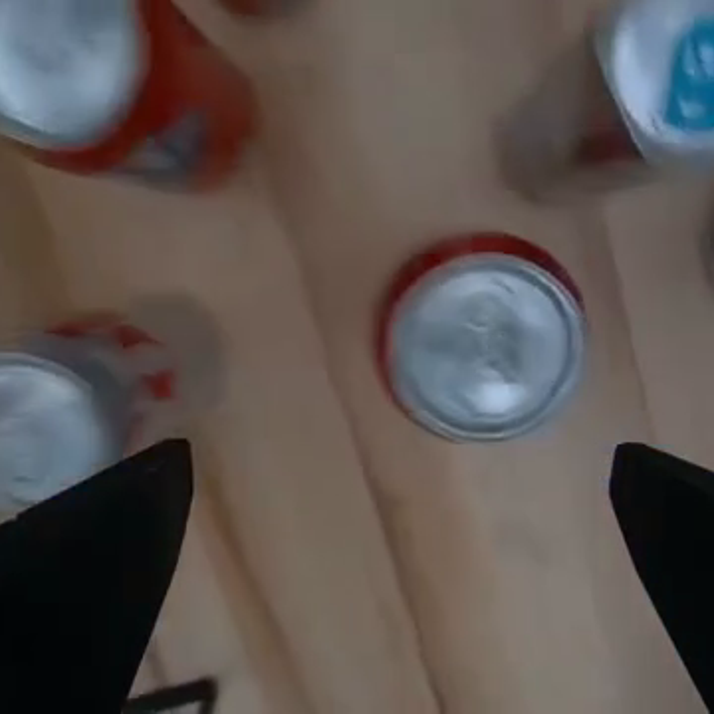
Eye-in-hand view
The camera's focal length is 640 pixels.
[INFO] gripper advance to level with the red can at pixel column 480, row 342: 7 cm
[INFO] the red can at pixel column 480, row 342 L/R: right
